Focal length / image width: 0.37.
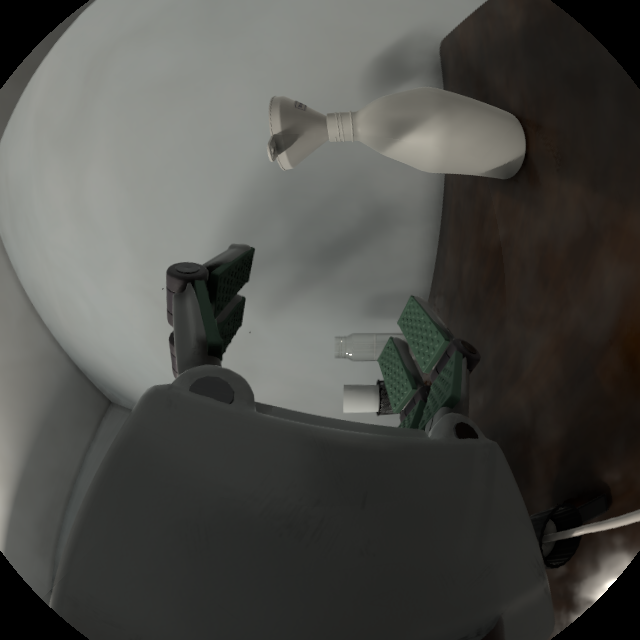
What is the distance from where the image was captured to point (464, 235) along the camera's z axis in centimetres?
26.4

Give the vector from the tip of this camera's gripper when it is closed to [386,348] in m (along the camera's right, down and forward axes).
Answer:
(0.040, 0.019, 0.015)

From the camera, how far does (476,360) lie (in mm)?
83

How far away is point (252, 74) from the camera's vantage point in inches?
8.29

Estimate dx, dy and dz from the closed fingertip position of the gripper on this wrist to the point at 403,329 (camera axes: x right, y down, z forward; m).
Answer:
(0.046, 0.007, 0.001)

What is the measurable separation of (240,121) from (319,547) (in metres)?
0.437

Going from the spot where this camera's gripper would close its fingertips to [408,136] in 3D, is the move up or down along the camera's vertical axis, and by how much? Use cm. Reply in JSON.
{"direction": "up", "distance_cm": 13.2}

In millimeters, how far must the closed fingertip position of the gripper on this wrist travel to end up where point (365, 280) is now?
333

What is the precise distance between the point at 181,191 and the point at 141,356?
697mm

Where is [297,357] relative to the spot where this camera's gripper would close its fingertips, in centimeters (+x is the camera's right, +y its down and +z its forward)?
(-6.0, 9.9, 48.2)

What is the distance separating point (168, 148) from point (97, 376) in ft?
5.067

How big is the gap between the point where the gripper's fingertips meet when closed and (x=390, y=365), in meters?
0.049

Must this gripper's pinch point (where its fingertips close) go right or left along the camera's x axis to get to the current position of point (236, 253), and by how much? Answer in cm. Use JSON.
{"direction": "left", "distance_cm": 4.0}

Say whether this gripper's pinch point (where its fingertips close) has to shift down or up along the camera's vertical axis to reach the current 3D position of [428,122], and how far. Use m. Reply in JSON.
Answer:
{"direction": "up", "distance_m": 0.137}

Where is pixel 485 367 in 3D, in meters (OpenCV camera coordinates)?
(0.189, 0.054, 0.222)

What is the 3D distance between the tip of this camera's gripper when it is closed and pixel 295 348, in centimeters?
47.0

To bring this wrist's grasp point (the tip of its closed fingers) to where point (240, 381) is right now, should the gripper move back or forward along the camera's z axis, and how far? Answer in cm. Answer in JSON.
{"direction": "back", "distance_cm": 8.7}

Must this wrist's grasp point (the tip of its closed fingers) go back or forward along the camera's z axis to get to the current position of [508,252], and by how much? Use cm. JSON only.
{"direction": "forward", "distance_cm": 4.2}

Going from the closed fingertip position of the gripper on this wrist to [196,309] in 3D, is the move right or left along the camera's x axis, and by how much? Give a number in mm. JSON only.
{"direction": "left", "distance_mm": 35}

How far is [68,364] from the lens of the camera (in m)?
0.957
